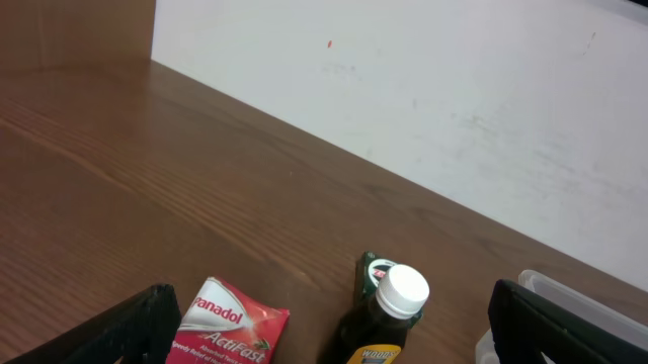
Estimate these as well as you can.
**Question:** How far is the white cap in front of your fingers, counting only the direction they point? Use a full sentence.
**Answer:** The white cap lies ahead of the gripper tips, along the gripper axis, by 3.3 inches.

**Question:** Which way should the end effector shift to line up with the white cap, left or right? Use a full sentence.
**Answer:** Aligning the TCP with the white cap requires a shift to the right.

**Question:** Looking at this photo, what's the depth of the small dark bottle? Use a full sentence.
**Answer:** The small dark bottle appears at a camera distance of 8.5 inches.

**Question:** In camera terms, does the TCP go up or down to point at the small dark bottle? Use a full sentence.
**Answer:** Going by the hand-eye camera, the hand must shift toward the small dark bottle down.

**Question:** Tell me the sideways distance I'd have to cover to line up with the small dark bottle. Use a full sentence.
**Answer:** The horizontal offset in the image from the tool tip to the small dark bottle is 1.1 inches to the right.

